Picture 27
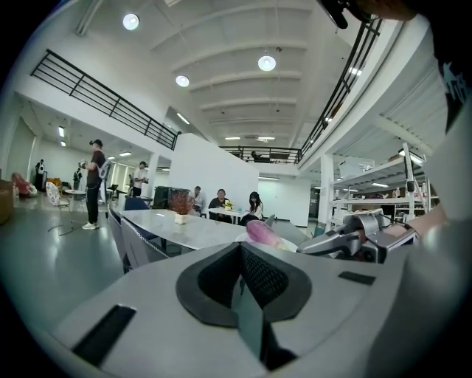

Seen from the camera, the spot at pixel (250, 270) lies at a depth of 3.3 in.
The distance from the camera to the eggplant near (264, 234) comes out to 9.3 in.
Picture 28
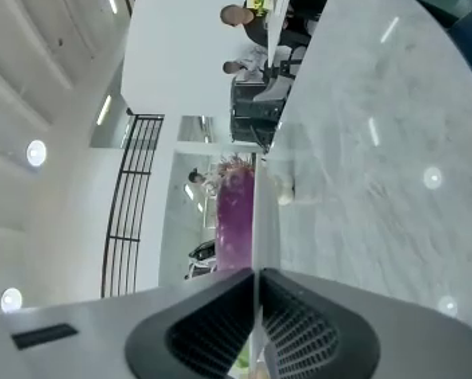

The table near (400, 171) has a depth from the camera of 7.3 in.
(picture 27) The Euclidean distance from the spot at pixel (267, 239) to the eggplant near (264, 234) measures 0.5 in.
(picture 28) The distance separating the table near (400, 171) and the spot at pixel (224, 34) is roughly 126.9 in.
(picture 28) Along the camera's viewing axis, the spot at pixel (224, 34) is 98.0 in out.
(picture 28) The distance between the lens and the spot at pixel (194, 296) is 3.1 in.
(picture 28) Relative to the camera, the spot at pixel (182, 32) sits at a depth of 100.1 in.
